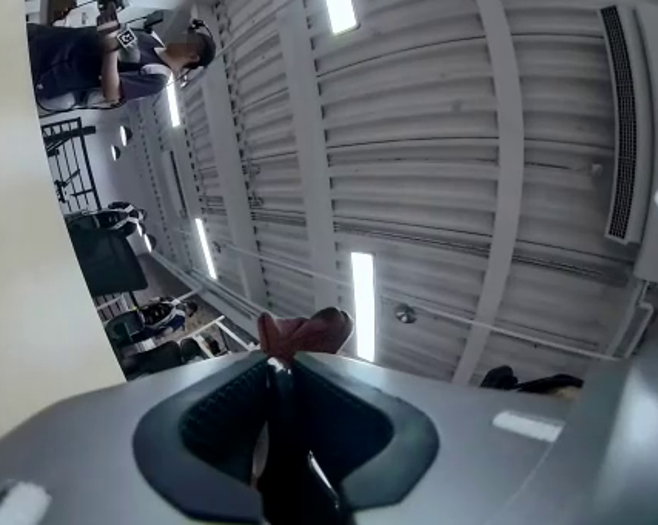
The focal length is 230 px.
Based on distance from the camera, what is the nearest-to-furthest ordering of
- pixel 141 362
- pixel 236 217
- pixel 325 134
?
pixel 141 362
pixel 325 134
pixel 236 217

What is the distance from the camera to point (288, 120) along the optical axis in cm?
240.2

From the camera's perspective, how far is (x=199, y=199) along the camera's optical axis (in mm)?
3854

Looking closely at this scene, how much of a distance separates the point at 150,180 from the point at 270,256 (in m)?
3.24

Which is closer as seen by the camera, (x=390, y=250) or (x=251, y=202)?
(x=390, y=250)

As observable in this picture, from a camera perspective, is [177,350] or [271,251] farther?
[271,251]

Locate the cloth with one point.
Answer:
[307,333]

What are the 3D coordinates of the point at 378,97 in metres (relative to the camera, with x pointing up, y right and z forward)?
(1.449, 0.504, 1.814)

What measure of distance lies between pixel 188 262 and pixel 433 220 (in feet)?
14.72

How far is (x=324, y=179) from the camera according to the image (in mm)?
2422

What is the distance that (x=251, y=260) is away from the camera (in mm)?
3698

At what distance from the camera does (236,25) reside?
204.3 centimetres

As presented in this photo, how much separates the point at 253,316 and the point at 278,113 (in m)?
3.24

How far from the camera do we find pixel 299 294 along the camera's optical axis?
11.750 feet

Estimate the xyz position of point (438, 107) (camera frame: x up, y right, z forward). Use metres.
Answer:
(1.206, 0.936, 1.611)

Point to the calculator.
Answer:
(301,499)

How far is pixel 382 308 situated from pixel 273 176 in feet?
7.12

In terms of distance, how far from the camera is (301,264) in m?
3.31

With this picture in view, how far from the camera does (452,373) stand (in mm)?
2494
